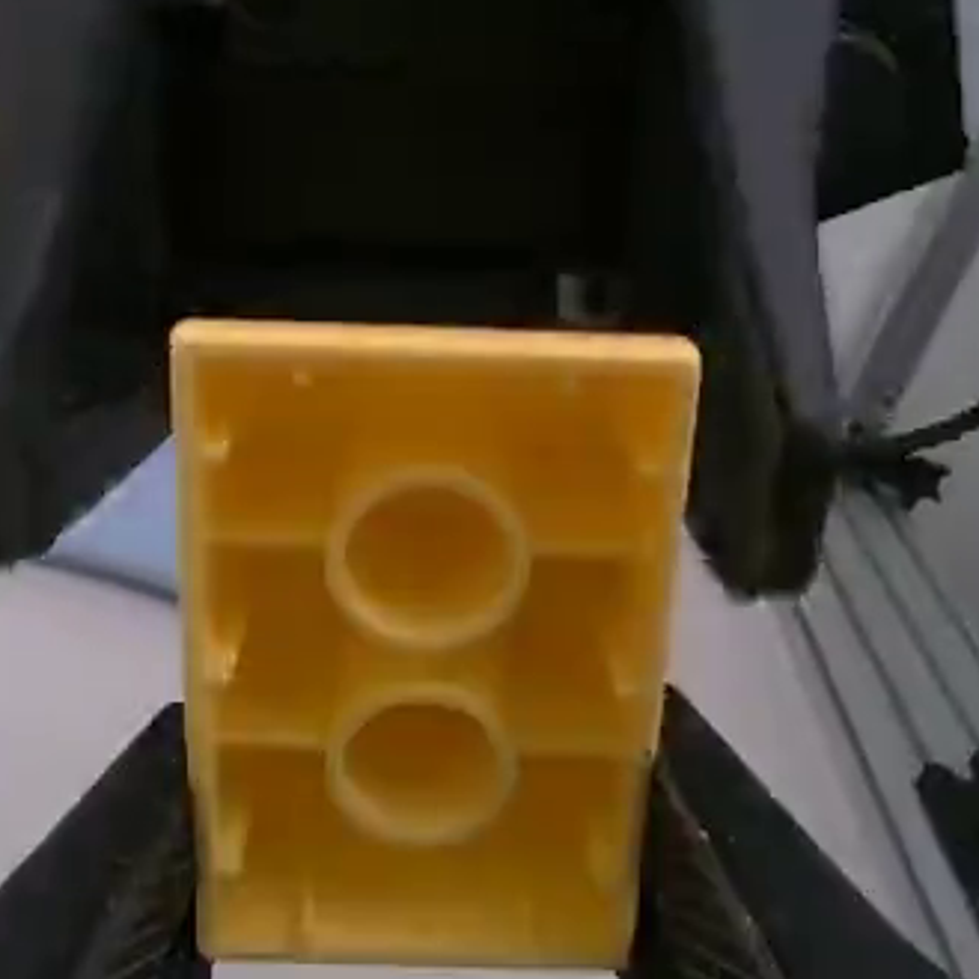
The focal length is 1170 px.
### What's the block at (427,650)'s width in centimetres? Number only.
3.2

